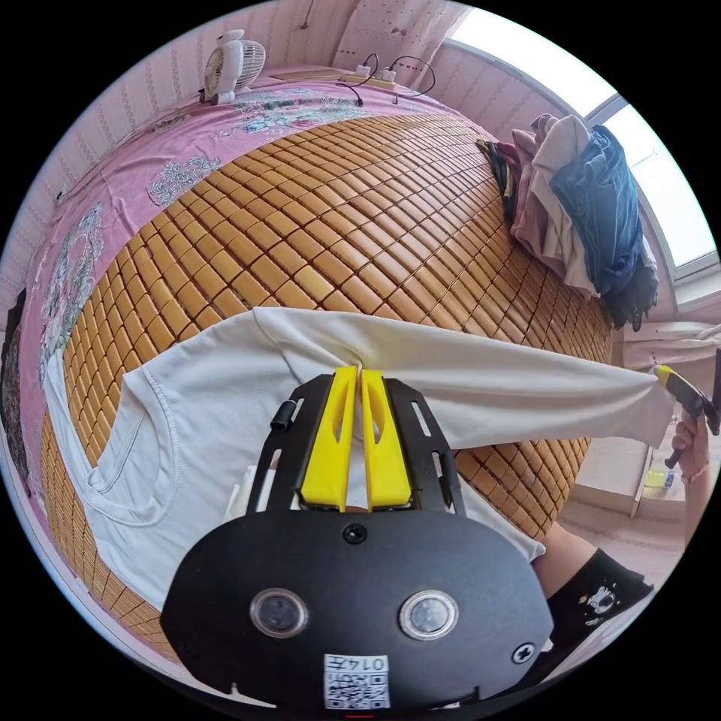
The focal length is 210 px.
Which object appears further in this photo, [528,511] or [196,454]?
[528,511]

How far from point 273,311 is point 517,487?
1.242 ft

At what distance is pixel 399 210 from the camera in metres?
0.236

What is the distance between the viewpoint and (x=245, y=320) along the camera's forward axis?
16.9 centimetres

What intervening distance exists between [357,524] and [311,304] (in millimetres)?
187

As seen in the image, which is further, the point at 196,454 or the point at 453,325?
the point at 453,325

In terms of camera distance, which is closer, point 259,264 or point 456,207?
point 259,264

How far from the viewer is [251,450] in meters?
0.165

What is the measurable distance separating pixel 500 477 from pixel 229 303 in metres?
0.376

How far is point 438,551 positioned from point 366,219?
0.294 metres

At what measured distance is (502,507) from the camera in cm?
21.6

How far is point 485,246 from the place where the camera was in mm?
260

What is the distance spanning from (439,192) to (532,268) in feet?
0.694

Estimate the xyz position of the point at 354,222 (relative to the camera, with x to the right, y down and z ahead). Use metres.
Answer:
(-0.010, -0.174, 0.220)

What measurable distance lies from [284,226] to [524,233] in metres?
0.357

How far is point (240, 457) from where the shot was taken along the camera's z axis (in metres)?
0.163

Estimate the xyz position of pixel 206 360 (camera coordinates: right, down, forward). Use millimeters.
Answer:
(-145, -6, 163)

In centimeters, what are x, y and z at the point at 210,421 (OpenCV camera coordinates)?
(-14.0, 5.0, 16.1)

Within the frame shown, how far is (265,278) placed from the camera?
0.190 meters

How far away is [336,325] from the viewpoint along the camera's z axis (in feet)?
0.607

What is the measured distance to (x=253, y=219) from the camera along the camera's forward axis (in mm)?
192
